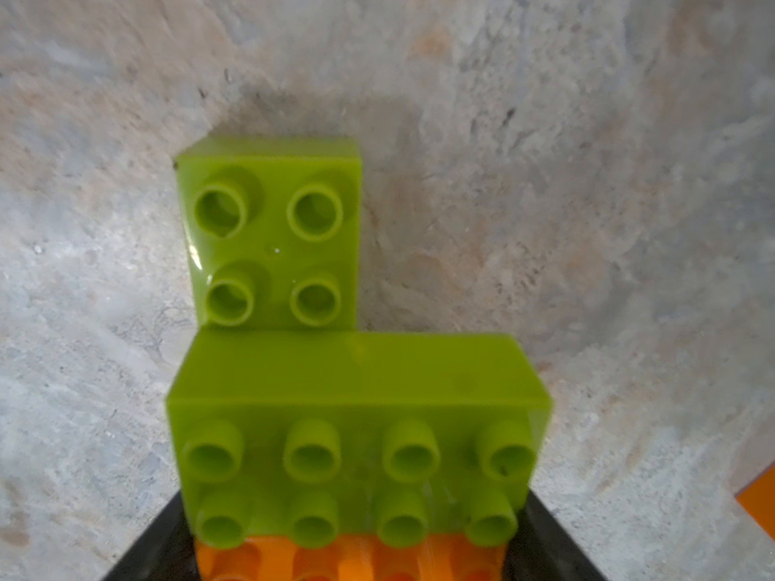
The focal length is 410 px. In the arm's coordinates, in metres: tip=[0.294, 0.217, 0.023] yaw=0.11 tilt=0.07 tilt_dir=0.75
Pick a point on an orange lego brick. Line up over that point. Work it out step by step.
Orange lego brick: pixel (442, 571)
Where the gripper would land: (348, 491)
Error right in the image ≈ 0.016 m
Error up in the image ≈ 0.003 m
Image right, in the arm's axes = (cos(yaw), sin(yaw)) = (cos(0.11), sin(0.11)) = (0.994, 0.110)
Image up, in the arm's axes = (-sin(yaw), cos(yaw)) = (-0.110, 0.994)
Move = error right · image right + error up · image up = 0.016 · (0.994, 0.110) + 0.003 · (-0.110, 0.994) = (0.016, 0.005) m
Target = tip + move = (0.294, 0.217) + (0.016, 0.005) = (0.310, 0.222) m
Distance to move = √(0.016² + 0.005²) = 0.017 m
Lined up before the move (within 0.02 m)? 0.017 < 0.02, so yes
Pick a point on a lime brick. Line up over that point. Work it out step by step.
Lime brick: pixel (270, 196)
Where the gripper would land: (348, 491)
Error right in the image ≈ -0.013 m
Error up in the image ≈ 0.066 m
Image right, in the arm's axes = (cos(yaw), sin(yaw)) = (cos(0.11), sin(0.11)) = (0.994, 0.110)
Image up, in the arm's axes = (-sin(yaw), cos(yaw)) = (-0.110, 0.994)
Move = error right · image right + error up · image up = -0.013 · (0.994, 0.110) + 0.066 · (-0.110, 0.994) = (-0.020, 0.064) m
Target = tip + move = (0.294, 0.217) + (-0.020, 0.064) = (0.274, 0.281) m
Distance to move = √((-0.020)² + 0.064²) = 0.067 m
Lined up before the move (within 0.02 m)? 0.067 ≥ 0.02, so no
